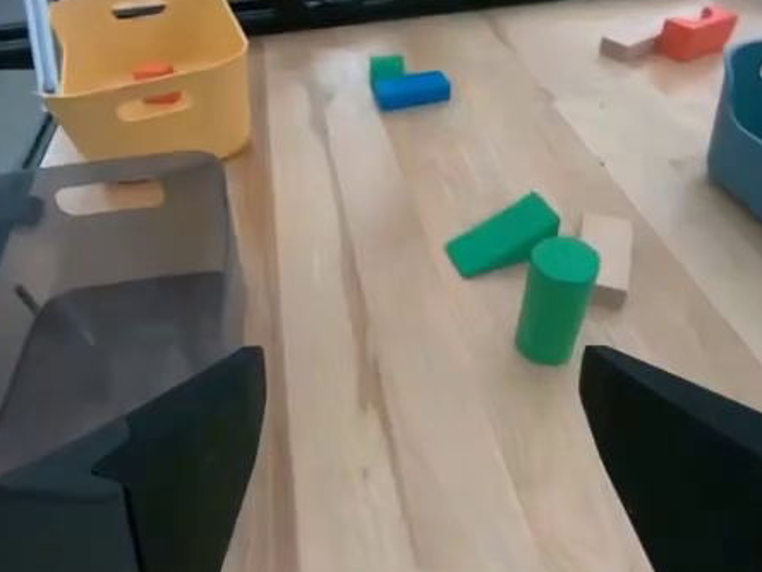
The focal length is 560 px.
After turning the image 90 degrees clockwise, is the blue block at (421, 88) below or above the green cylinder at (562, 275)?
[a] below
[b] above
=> [b]
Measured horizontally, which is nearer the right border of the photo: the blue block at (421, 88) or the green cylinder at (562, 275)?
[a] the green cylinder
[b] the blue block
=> [a]
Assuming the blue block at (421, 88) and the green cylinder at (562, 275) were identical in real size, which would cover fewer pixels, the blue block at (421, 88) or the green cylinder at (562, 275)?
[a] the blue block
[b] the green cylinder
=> [a]
